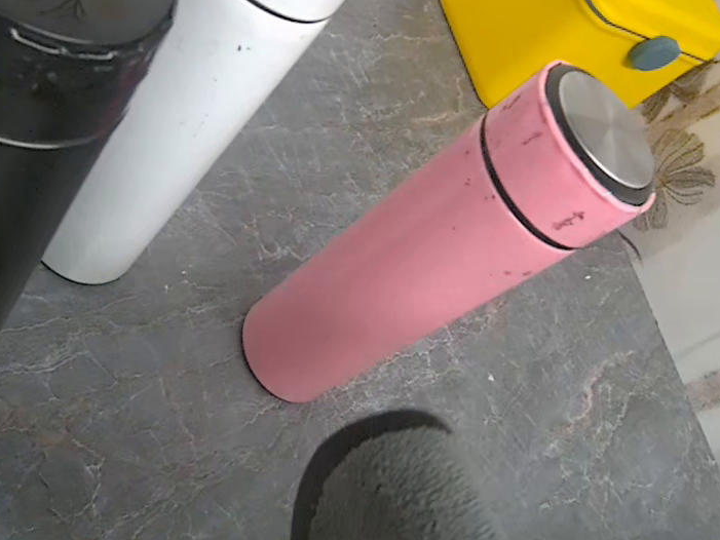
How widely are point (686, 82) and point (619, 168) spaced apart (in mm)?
622

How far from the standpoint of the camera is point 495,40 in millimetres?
691

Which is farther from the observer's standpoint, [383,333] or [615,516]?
[615,516]

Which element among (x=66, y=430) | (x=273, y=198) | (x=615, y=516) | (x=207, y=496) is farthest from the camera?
(x=615, y=516)

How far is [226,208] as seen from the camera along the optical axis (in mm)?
432

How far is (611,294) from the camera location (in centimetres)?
71.3

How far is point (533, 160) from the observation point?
0.261 metres

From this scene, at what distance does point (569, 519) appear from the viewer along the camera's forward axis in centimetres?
52.3

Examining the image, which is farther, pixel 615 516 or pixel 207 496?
pixel 615 516

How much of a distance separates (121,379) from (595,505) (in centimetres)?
38.2

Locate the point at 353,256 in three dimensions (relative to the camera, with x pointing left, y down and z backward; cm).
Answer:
(0.6, -0.6, -32.7)

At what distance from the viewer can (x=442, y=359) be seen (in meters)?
0.508

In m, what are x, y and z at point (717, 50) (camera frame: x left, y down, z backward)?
(-0.336, -0.198, -0.742)

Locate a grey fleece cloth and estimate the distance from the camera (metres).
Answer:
[400,519], 0.180 metres

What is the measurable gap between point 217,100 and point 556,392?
421 millimetres

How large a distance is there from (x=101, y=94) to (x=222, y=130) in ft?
0.403

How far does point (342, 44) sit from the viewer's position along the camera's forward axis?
599 mm

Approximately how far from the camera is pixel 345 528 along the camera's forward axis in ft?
0.606
